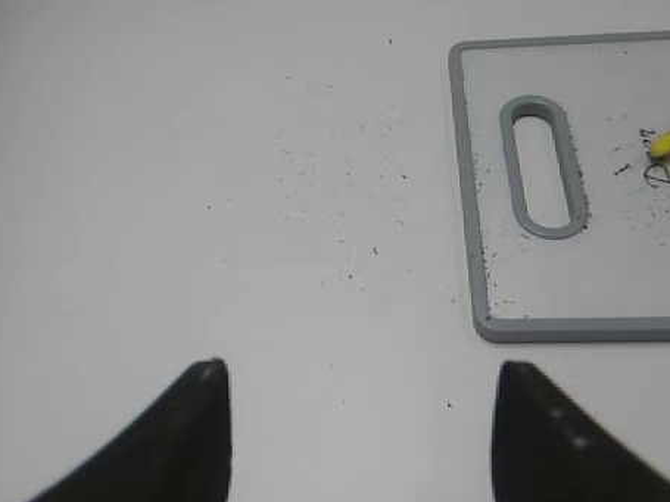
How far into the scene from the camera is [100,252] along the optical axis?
42.2 centimetres

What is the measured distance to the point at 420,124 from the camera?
1.500 ft

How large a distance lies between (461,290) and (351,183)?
0.099m

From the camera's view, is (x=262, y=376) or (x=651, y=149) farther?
(x=651, y=149)

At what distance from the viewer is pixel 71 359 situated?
0.382 m

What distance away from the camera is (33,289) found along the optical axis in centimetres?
41.1

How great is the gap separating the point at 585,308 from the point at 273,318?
161 millimetres

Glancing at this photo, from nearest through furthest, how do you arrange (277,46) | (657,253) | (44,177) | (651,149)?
(657,253)
(651,149)
(44,177)
(277,46)

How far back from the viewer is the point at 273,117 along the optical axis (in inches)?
18.65

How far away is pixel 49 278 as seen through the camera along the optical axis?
414mm

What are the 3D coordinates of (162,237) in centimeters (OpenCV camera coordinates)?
(-10.0, -0.8, 42.3)

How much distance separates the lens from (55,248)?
427 millimetres

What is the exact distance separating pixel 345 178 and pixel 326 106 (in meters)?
0.065

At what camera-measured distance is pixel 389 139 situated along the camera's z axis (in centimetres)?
45.2

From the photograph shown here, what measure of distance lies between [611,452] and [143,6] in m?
0.546

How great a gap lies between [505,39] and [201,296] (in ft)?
0.898

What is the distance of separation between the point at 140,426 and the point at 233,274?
31.0 centimetres

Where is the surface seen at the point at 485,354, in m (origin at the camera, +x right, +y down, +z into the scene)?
(0.075, 0.051, 0.361)

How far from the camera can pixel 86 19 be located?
555 millimetres

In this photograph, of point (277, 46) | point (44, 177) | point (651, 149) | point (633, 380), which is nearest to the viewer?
point (633, 380)

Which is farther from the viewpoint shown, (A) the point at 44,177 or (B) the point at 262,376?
(A) the point at 44,177

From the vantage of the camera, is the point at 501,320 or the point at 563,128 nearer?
the point at 501,320

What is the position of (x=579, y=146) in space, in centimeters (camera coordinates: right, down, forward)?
(14.6, -6.3, 42.9)
